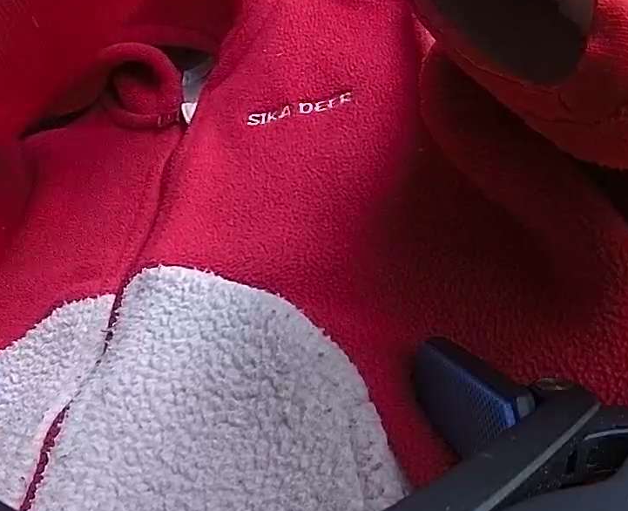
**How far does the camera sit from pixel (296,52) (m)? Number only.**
0.267

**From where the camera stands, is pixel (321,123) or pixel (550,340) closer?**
pixel (550,340)

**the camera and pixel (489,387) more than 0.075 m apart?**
yep

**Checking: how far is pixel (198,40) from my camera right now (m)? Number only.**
0.322

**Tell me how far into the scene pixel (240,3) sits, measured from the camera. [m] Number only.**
0.300

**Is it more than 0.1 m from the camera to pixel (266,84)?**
yep

